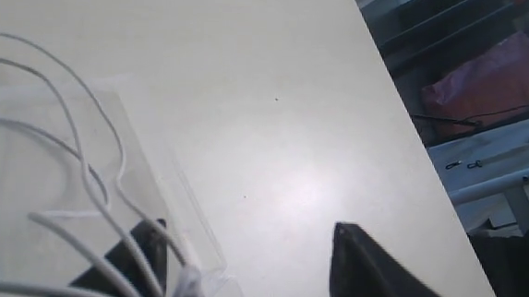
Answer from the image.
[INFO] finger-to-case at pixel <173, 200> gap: 3.6in
